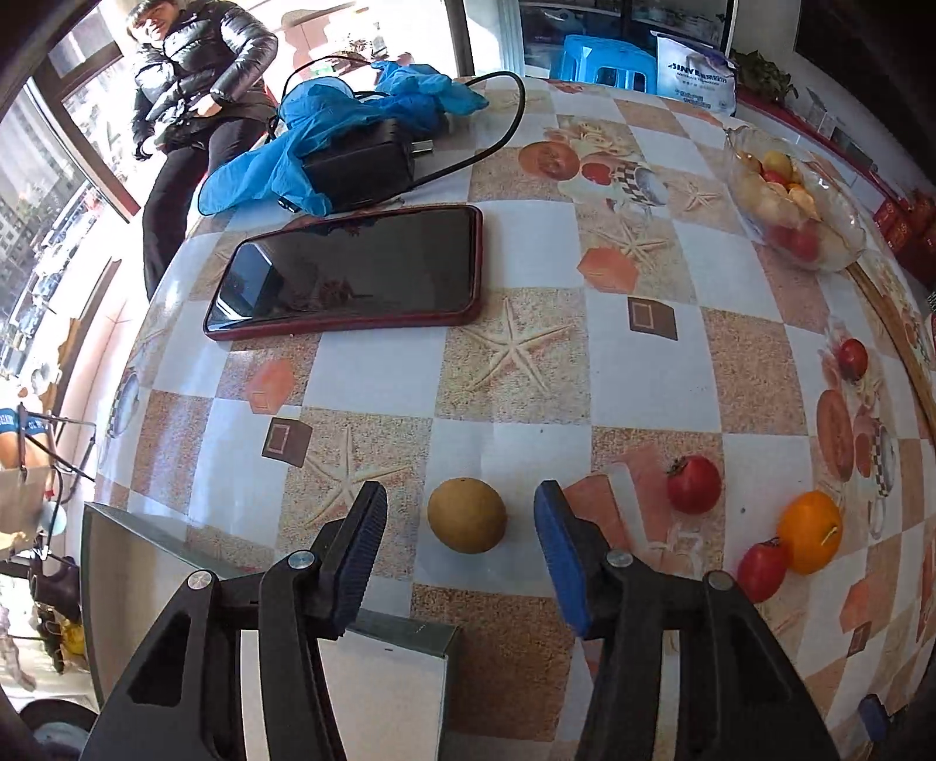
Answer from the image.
camera-to-phone @ x=401, y=268 distance - 16.3 cm.
true width of the round yellow-brown fruit @ x=466, y=511 - 2.6 cm.
